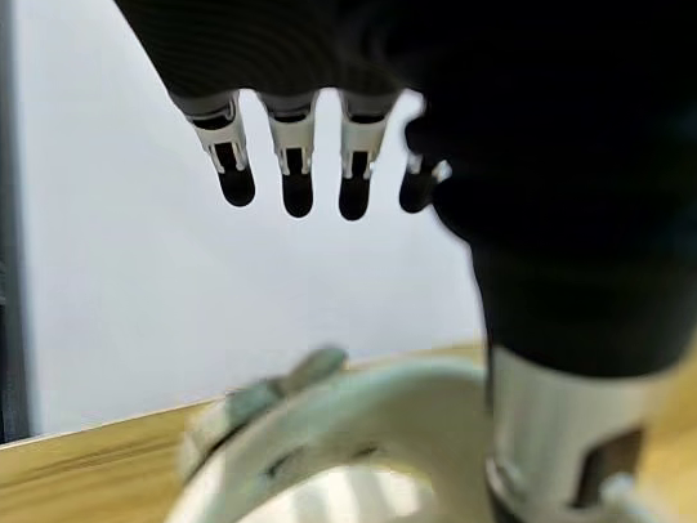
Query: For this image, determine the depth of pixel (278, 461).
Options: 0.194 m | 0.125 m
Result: 0.125 m
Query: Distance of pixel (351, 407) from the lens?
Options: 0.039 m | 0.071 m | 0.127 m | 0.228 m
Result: 0.127 m
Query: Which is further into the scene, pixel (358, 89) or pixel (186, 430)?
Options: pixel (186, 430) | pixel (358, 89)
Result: pixel (186, 430)
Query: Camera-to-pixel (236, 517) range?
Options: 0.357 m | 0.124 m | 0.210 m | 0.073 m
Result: 0.124 m
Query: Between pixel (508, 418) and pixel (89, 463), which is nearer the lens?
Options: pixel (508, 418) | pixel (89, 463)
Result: pixel (508, 418)
